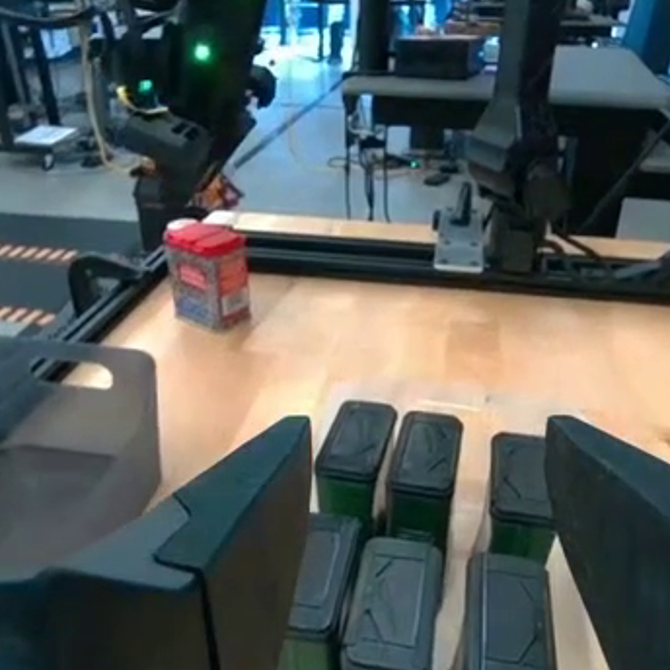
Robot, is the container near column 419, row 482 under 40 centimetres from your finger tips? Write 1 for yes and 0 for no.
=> 1
